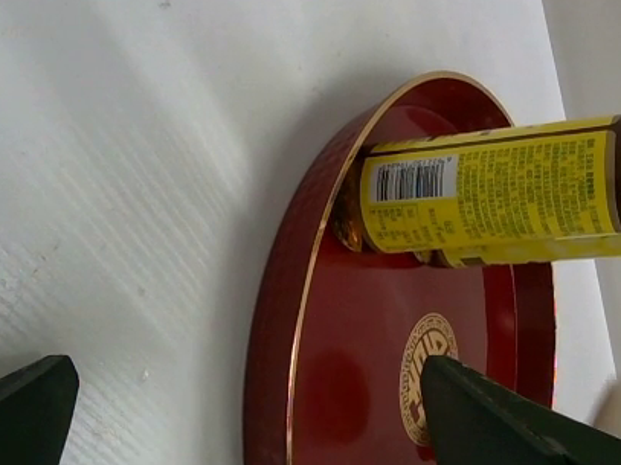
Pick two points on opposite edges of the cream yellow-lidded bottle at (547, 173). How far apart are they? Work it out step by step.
Real span ~ 3.6 cm
Edge pixels: (542, 126), (555, 238)
Span in the image = sqrt((555 - 542)**2 + (238 - 126)**2) = 113 px
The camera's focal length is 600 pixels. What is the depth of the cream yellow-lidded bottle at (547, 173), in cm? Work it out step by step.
Distance from the camera = focal length * real span / span in the image = 600 * 3.6 / 113 = 19.1 cm
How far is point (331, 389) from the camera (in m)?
0.245
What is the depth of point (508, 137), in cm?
19.5
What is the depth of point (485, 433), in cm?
10.3
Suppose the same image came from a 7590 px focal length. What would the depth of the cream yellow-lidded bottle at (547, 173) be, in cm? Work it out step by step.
Distance from the camera = focal length * real span / span in the image = 7590 * 3.6 / 113 = 241.8 cm
